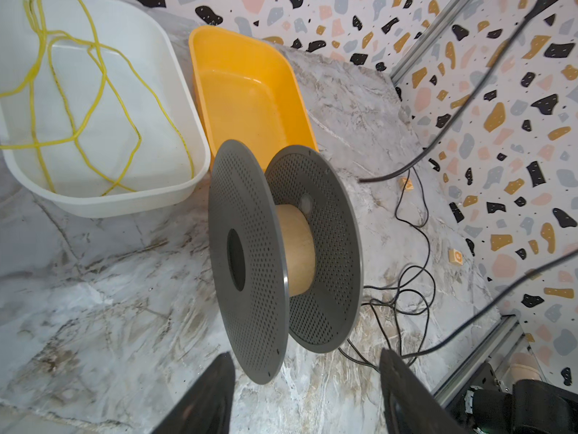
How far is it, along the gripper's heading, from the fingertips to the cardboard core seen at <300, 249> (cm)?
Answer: 12
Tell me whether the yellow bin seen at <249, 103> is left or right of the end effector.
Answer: left
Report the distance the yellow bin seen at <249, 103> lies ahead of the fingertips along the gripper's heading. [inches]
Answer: 16
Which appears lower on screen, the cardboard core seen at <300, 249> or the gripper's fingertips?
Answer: the gripper's fingertips
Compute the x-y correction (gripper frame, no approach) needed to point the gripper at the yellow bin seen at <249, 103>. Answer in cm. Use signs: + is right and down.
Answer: (-10, -8)
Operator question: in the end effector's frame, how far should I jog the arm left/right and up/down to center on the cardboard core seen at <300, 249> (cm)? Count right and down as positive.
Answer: (-1, 2)
